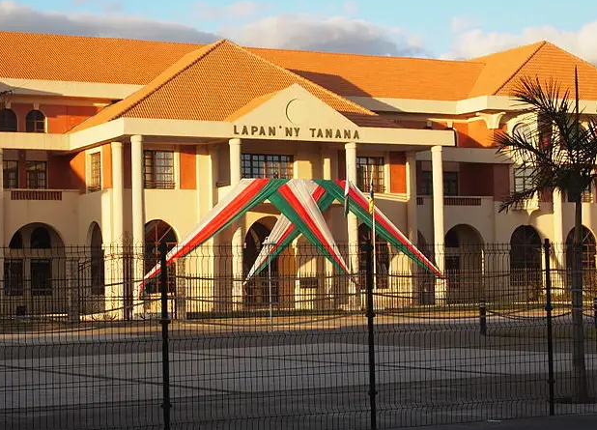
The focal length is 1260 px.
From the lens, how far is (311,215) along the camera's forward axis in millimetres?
50327

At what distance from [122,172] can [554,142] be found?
35.8 metres

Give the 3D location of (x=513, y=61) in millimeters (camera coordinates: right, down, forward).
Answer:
(11935, -8530, 70058)

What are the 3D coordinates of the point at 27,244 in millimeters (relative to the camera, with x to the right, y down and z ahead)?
(-12239, 1352, 56593)

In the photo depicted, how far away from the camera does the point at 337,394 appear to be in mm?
18651

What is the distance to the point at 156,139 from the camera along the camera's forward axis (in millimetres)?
51936

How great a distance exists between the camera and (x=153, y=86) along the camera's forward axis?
5454cm

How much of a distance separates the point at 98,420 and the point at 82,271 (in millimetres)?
1904

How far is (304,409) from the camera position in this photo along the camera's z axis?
1688cm

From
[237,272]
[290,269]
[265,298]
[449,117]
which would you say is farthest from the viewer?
[449,117]

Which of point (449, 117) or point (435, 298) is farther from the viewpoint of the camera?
point (449, 117)

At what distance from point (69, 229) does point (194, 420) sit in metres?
41.0

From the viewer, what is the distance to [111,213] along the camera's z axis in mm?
52668

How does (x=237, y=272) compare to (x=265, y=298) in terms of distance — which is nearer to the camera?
(x=265, y=298)

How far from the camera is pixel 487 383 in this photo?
1995cm

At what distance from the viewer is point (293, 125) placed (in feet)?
174

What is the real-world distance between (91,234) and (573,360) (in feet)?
133

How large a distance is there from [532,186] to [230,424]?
248 inches

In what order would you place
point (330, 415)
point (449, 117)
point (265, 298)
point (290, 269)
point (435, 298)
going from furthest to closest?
point (449, 117)
point (290, 269)
point (265, 298)
point (435, 298)
point (330, 415)

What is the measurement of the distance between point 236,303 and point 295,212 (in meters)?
34.0

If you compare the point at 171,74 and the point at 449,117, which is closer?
the point at 171,74

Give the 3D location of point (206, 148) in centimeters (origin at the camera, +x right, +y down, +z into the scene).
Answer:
(-398, -288, 5418)

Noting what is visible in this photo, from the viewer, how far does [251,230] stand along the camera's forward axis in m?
56.7
